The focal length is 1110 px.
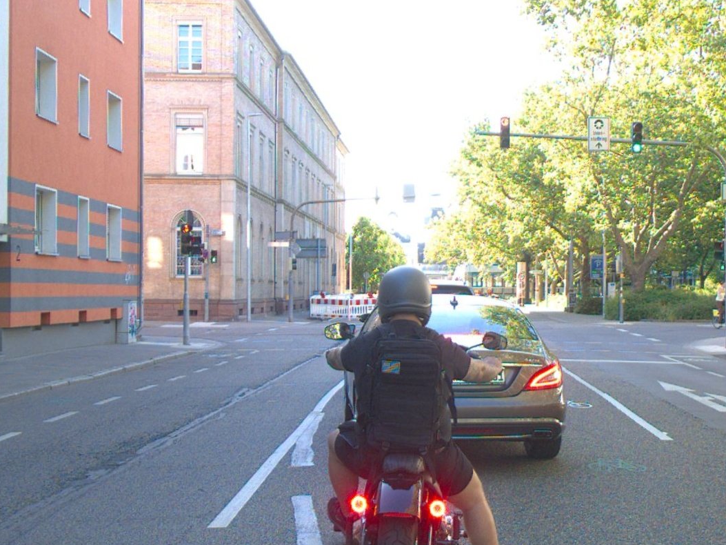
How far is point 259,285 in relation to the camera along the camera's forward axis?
2193 inches

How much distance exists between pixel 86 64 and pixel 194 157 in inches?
1100

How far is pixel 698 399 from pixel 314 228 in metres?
61.1

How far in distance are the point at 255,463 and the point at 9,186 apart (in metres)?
14.2

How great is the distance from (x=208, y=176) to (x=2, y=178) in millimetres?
26910

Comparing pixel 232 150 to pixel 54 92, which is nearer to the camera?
pixel 54 92

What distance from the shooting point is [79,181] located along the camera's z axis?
26593 mm

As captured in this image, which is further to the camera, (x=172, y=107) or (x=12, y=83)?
(x=172, y=107)

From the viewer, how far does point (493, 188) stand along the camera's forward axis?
76.0 metres

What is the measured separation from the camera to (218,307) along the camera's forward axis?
1921 inches

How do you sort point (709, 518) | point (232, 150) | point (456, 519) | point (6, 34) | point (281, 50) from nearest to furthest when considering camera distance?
point (456, 519), point (709, 518), point (6, 34), point (232, 150), point (281, 50)

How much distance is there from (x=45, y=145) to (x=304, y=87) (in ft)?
151

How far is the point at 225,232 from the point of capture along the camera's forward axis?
1917 inches

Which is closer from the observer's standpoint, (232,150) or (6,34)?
(6,34)

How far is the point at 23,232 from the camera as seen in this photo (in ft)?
70.8

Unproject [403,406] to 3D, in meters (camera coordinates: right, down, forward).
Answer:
(0.18, 0.57, 4.97)

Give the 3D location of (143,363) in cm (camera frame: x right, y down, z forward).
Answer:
(-445, 178, 2318)

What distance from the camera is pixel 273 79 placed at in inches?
2383

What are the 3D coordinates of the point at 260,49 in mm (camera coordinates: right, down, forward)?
(-5008, -10472, 55607)

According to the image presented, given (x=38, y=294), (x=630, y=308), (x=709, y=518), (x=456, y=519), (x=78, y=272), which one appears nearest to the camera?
(x=456, y=519)

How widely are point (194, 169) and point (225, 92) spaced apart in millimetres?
7088

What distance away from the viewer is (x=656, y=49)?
87.6 feet

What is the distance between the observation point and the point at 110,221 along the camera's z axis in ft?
98.5
